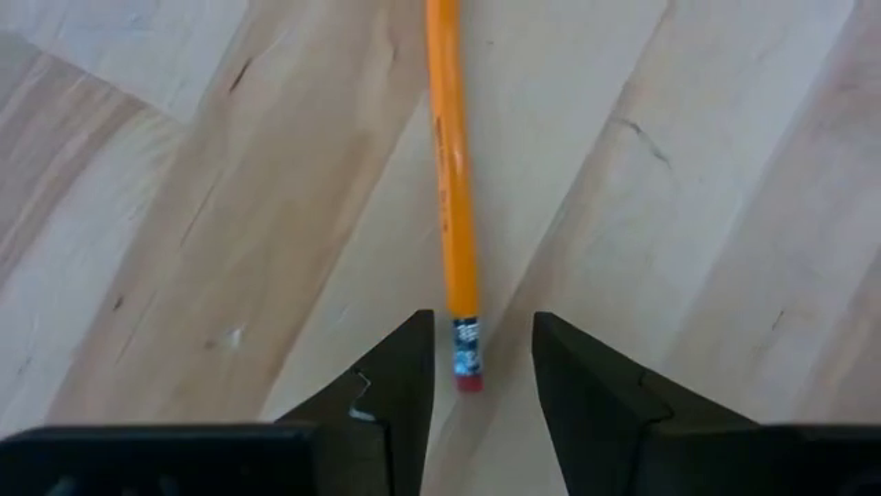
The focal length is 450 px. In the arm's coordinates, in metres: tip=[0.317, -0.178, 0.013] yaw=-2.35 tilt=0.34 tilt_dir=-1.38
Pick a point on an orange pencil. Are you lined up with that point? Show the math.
Orange pencil: pixel (445, 69)
Spot straight below the gripper: (484, 328)
Error right in the image ≈ -0.010 m
Error up in the image ≈ 0.062 m
Image right, in the arm's axes = (cos(yaw), sin(yaw)) = (cos(-2.35), sin(-2.35)) = (-0.703, -0.711)
Image up, in the arm's axes = (-sin(yaw), cos(yaw)) = (0.711, -0.703)
Move = error right × image right + error up × image up = -0.010 × (-0.703, -0.711) + 0.062 × (0.711, -0.703) = (0.051, -0.036) m
New position = tip + move = (0.317, -0.178) + (0.051, -0.036) = (0.368, -0.214) m
Length of the move = √(0.051² + (-0.036)²) = 0.062 m
Lined up (within 0.02 m)? 0.062 ≥ 0.02, so no
